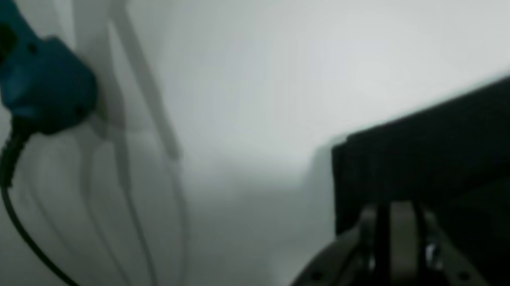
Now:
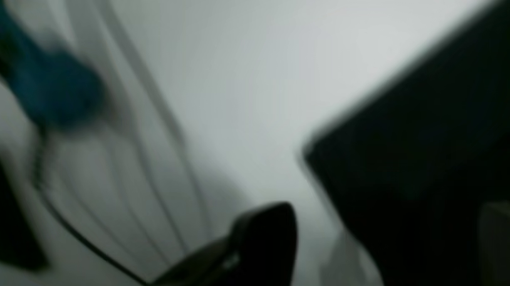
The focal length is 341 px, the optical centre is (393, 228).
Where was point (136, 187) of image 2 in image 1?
[108, 195]
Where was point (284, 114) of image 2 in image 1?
[297, 151]
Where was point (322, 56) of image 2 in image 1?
[350, 103]
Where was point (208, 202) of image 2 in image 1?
[191, 224]
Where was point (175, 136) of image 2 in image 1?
[167, 150]
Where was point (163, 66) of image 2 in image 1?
[169, 77]
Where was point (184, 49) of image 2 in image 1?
[198, 64]
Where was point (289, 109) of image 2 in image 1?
[303, 148]
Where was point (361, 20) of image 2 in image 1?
[399, 79]
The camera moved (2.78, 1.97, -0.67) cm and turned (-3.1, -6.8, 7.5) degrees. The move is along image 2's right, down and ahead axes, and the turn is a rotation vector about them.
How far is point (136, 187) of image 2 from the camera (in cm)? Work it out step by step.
In image 1: (108, 195)
Lens distortion: small
With the camera's turn undone = (108, 195) rotated by (3.1, 6.8, -7.5) degrees = (167, 212)
Parallax in x = 167 - 136 = 31 px
Pixels from centre = 167 - 393 = -226 px
Depth = (focal length * move right - pixels from centre * move ahead) / parallax = (341 * 2.78 - (-226) * (-0.67)) / 31 = (947.98 - 151.42) / 31 = 796.56 / 31 = 25.7 cm
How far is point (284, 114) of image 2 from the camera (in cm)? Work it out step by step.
In image 1: (297, 151)
Lens distortion: small
With the camera's turn undone = (297, 151) rotated by (3.1, 6.8, -7.5) degrees = (328, 144)
Parallax in x = 328 - 284 = 44 px
Pixels from centre = 328 - 393 = -65 px
Depth = (focal length * move right - pixels from centre * move ahead) / parallax = (341 * 2.78 - (-65) * (-0.67)) / 44 = (947.98 - 43.55) / 44 = 904.43 / 44 = 20.6 cm
